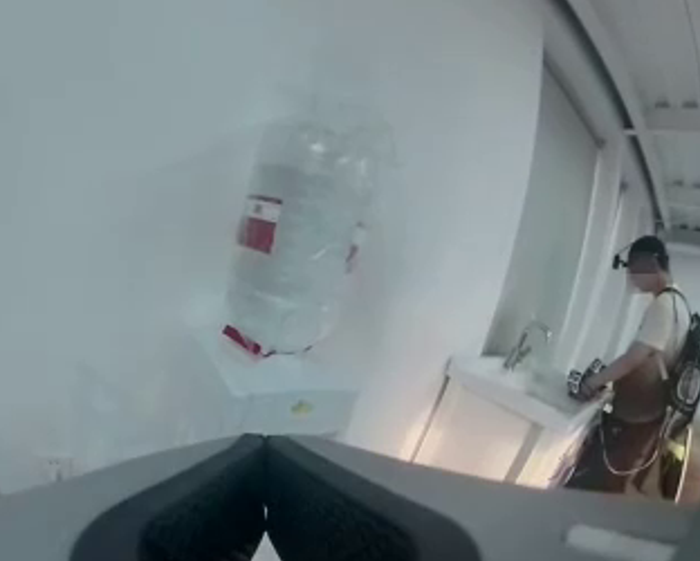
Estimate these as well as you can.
> Estimate the true distance between pixel (532, 247) and pixel (575, 326). Give it in m. Digits only.
1.20
> Give an estimate of the distance between pixel (492, 66) and pixel (342, 19). Give it in m. Digits only.
0.75
> Give me the difference in range between pixel (532, 247) and pixel (470, 382), the first being farther. Give it in m. Digits only.
0.67
> Of the two, pixel (342, 19) and pixel (505, 218), which is closest to the camera?
pixel (342, 19)
> camera to pixel (575, 326) distance pls
Give it in m. Digits only.
2.72
> Depth reading at pixel (279, 151), in m? Digits only.
0.60
> What's the camera's distance to pixel (492, 66), in m? Digits only.
1.24
